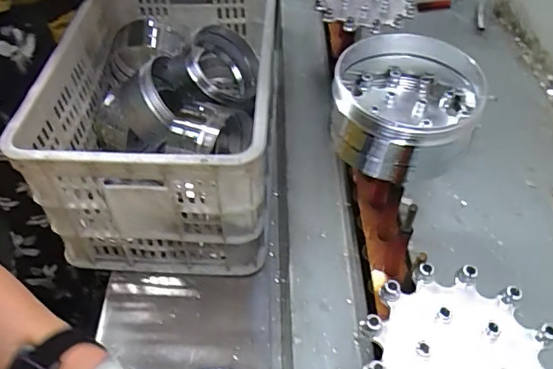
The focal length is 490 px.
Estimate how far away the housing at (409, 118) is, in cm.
54.7
